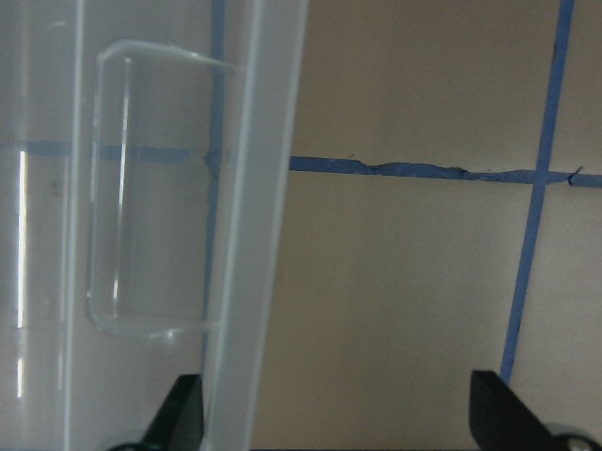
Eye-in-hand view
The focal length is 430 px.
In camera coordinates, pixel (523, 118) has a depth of 0.31 m.
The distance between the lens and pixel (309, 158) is 0.31 m.
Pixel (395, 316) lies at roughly 0.34 m from the camera.
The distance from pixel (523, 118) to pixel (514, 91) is 0.02 m.
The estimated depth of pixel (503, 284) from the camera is 0.34 m.
